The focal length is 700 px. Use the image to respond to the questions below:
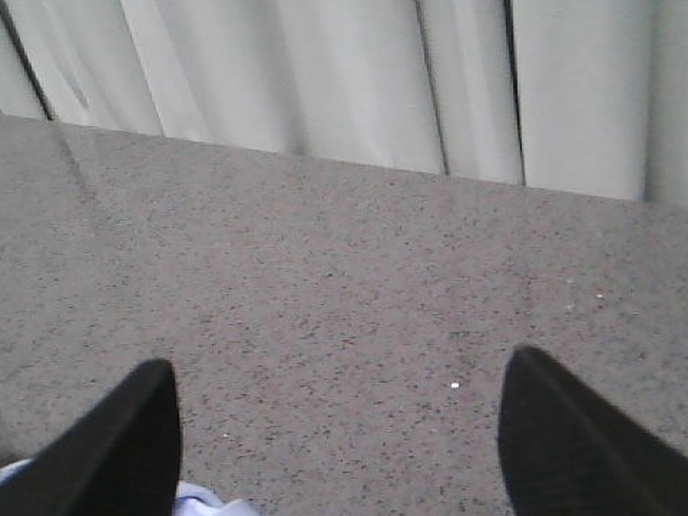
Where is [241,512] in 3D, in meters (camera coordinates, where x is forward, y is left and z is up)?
(0.299, 0.042, -0.105)

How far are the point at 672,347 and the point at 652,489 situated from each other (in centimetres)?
39.7

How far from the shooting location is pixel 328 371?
47.0 centimetres

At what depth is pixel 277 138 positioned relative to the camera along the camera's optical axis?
739 millimetres

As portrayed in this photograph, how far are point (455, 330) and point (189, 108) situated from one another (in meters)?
0.440

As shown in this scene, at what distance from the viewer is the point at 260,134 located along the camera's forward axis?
0.744 meters

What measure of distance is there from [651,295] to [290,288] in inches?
10.16

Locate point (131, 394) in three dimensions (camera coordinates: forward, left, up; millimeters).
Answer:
(99, 30, -19)

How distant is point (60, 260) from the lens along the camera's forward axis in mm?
652

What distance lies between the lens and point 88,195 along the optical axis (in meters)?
0.746

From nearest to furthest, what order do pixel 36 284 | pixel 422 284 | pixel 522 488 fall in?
1. pixel 522 488
2. pixel 422 284
3. pixel 36 284

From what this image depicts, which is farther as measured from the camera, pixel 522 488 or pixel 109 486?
pixel 522 488

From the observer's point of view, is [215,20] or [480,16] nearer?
[480,16]

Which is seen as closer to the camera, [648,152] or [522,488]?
[522,488]

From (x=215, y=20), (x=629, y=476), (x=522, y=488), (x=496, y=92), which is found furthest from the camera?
(x=215, y=20)

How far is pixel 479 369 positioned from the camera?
0.448m

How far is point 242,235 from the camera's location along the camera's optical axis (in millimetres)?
624

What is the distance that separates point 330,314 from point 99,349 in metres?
0.178

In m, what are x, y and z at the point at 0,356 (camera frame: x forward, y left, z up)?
(0.553, 0.266, -0.076)

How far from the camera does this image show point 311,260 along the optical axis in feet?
1.892

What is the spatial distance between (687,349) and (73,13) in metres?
0.686

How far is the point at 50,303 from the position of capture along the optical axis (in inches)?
23.56

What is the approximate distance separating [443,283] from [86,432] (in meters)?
0.444
